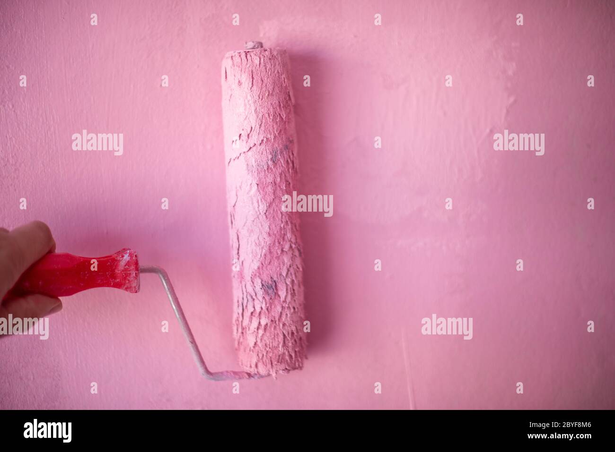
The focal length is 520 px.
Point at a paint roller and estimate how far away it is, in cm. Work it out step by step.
Location: (248, 228)
Endpoints: (201, 372), (287, 55)
Apparent size = √((287 - 201)² + (372 - 55)²) = 328 px
Physical size ≈ 23.6 cm
Depth = focal length · physical size / apparent size = 520 · 23.6 / 328 = 37.4 cm
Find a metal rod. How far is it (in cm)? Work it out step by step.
Location: (189, 331)
Endpoints: (145, 265), (227, 379)
Apparent size = √((227 - 145)² + (379 - 265)²) = 140 px
Physical size ≈ 10.6 cm
Depth = focal length · physical size / apparent size = 520 · 10.6 / 140 = 39.4 cm
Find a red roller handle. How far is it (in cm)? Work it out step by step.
Location: (79, 274)
Endpoints: (9, 291), (138, 268)
Apparent size = √((138 - 9)² + (291 - 268)²) = 131 px
Physical size ≈ 9.0 cm
Depth = focal length · physical size / apparent size = 520 · 9.0 / 131 = 35.7 cm
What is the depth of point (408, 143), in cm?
41.3
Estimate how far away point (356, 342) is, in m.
0.422
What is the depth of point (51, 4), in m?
0.397
